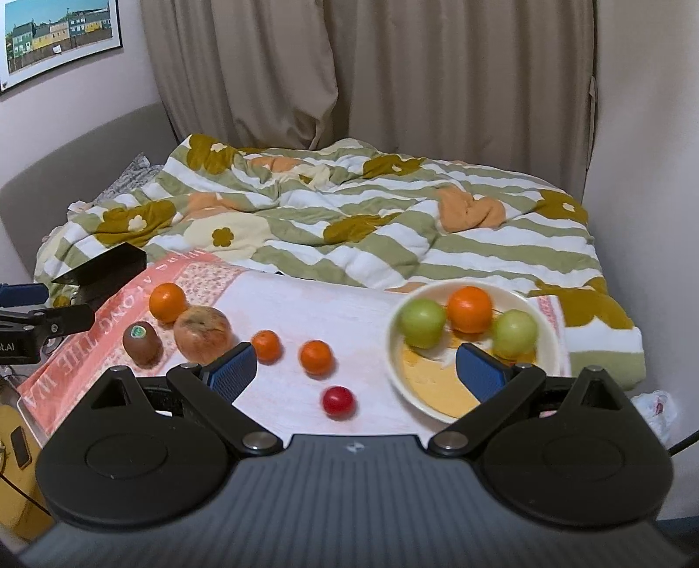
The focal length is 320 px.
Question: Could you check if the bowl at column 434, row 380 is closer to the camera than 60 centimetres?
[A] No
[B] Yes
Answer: B

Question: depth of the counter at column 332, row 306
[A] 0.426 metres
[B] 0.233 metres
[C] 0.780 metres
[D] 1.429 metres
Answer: A

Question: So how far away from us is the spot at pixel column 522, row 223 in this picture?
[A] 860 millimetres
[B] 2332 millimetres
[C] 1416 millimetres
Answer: A

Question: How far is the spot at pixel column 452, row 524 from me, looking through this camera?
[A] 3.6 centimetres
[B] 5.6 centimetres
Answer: A

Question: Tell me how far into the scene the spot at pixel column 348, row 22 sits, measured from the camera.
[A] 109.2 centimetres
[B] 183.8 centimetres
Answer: A

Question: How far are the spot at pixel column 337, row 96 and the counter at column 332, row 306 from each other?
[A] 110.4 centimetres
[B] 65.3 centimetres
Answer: A

